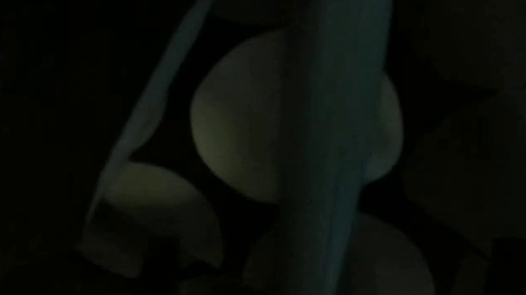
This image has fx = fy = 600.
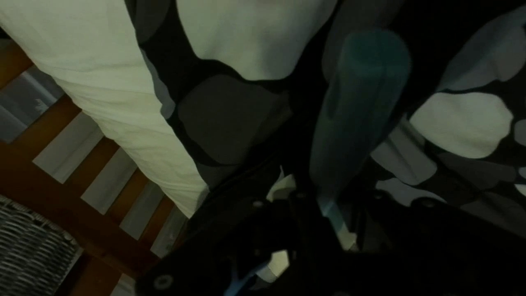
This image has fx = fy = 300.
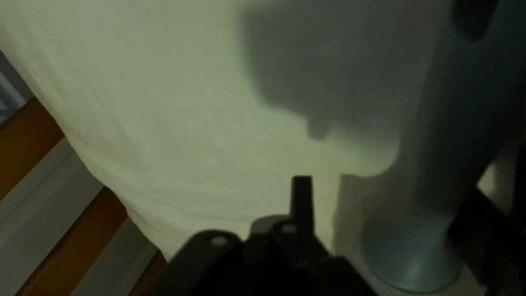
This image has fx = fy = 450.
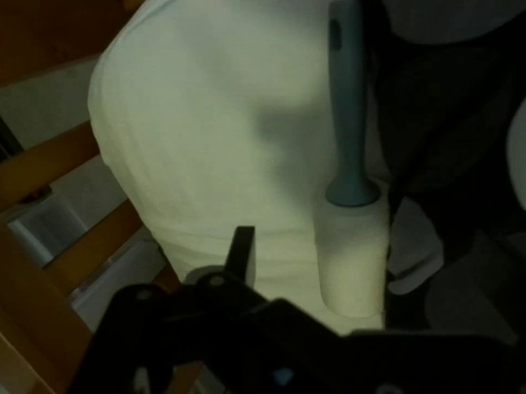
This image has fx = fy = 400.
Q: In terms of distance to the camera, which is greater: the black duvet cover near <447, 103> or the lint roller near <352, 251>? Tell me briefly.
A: The lint roller.
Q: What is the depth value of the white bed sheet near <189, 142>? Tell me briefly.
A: About 37.2 cm.
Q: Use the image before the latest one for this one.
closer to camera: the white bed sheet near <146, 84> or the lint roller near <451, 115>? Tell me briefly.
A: The lint roller, by the look of it.
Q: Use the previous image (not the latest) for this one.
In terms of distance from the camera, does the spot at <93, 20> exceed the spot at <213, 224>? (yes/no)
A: no
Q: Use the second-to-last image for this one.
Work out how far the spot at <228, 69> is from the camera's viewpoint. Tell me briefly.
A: Depth: 19.9 cm.
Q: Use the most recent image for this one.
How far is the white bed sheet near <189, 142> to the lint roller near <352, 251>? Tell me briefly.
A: Roughly 17.7 cm in a straight line.
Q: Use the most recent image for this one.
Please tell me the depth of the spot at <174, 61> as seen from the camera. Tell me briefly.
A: 34.9 cm from the camera.
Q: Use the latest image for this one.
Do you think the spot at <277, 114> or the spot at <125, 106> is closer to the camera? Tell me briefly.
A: Closer: the spot at <277, 114>
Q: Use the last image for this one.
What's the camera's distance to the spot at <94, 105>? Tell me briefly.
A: Depth: 41.1 cm.
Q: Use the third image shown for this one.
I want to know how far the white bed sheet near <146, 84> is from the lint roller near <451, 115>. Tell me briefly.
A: It comes to 15.6 cm.
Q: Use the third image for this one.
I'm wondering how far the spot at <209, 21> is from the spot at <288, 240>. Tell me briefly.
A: 10.7 cm or so.
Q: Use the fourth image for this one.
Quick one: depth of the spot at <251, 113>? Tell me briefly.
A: Looks like 33.7 cm.
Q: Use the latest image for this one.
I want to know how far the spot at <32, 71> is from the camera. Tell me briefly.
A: 42.1 cm, roughly.
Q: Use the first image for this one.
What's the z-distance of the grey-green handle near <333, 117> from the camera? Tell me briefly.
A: The camera is 15.6 cm from the grey-green handle near <333, 117>.
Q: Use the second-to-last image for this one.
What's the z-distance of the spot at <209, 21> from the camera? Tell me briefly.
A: 18.7 cm, roughly.
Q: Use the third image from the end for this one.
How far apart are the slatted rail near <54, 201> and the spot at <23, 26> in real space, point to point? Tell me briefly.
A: That's roughly 27.1 cm.
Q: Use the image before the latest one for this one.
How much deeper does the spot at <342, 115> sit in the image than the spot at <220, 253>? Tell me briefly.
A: Just about 7.9 cm.
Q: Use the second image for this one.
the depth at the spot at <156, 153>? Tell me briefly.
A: It's 51.5 cm away.
